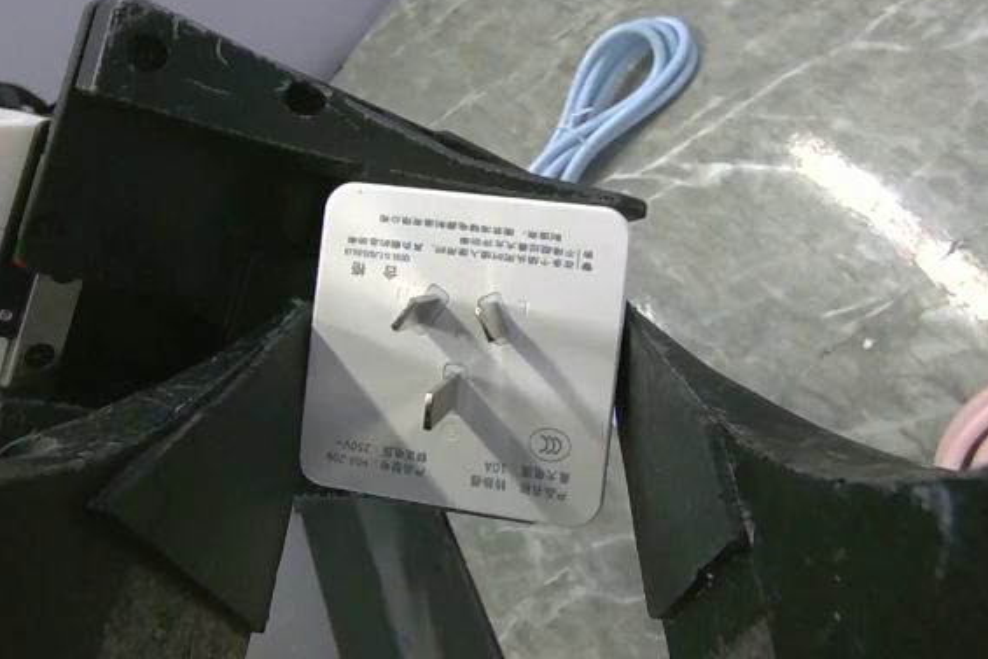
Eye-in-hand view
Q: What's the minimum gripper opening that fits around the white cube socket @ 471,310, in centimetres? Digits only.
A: 5.9
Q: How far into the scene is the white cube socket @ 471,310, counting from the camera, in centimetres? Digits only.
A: 12.9
